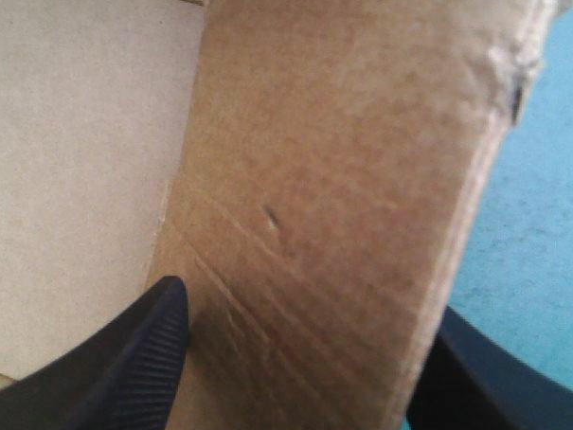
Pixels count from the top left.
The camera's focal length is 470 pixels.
Camera-wise, the cover seen at [329, 163] or point [39, 277], which is closer?

The cover seen at [329, 163].

Point [224, 239] or point [395, 27]: which one is nearer the camera?

Point [395, 27].

Are the camera and point [572, 235] separated by more than 300 millimeters? (Y/N)

N.

From where the camera stands, is point [11, 81] or point [268, 385] closer?

Point [268, 385].

Along the viewing direction, how far away is point [170, 89]?

About 181 millimeters.

Quick check: how far is point [224, 239] from point [572, 235]?

About 129 millimeters.

